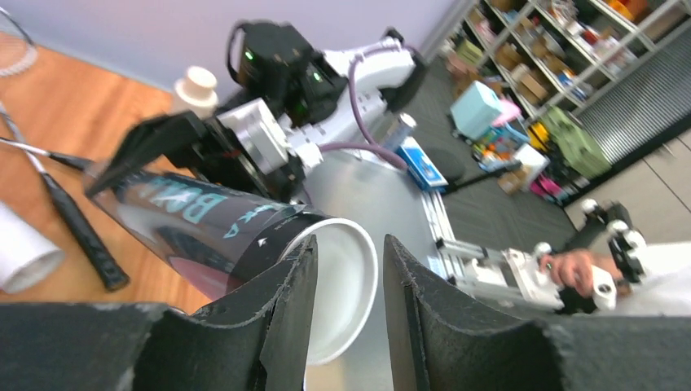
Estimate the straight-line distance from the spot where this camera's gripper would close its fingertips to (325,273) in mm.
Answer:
31

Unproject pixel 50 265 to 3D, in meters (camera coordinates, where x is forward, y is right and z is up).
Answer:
(0.437, -0.378, -0.084)

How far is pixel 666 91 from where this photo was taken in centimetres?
341.9

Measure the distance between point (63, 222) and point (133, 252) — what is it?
9.7 cm

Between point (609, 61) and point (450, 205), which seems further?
point (609, 61)

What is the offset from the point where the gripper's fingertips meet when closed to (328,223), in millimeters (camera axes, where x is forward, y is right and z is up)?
(10, -9, 6)

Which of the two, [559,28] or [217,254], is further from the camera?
[559,28]

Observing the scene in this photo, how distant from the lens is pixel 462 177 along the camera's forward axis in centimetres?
156.4

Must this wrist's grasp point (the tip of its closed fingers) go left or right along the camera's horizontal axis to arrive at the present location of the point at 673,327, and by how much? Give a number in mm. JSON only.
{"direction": "right", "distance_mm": 32}

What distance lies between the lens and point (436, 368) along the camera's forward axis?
5.6cm

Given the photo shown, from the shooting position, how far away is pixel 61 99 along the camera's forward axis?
597mm

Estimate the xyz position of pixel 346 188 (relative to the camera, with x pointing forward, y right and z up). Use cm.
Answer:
(86.3, -1.3, 2.5)

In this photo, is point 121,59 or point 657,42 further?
point 657,42

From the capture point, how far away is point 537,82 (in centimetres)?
418.2

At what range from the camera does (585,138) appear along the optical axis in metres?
3.640

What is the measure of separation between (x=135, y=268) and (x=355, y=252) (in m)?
0.461

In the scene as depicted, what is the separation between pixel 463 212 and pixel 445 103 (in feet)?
5.636

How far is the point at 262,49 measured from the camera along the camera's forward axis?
322mm

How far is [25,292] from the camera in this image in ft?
1.381

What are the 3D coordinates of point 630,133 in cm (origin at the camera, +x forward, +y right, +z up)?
(359.6, 287.2, 67.0)

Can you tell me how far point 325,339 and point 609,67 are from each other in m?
4.738

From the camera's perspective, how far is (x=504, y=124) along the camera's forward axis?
368.3 centimetres

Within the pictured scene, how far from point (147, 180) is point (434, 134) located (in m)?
3.263

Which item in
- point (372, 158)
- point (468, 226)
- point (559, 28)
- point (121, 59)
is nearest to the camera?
point (121, 59)

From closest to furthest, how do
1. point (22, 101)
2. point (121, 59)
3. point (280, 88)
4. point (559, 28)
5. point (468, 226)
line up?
point (280, 88) < point (22, 101) < point (121, 59) < point (468, 226) < point (559, 28)

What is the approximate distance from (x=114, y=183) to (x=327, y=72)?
27.1 centimetres

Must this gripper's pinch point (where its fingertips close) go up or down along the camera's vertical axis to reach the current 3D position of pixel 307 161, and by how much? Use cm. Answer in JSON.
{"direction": "up", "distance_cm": 5.0}
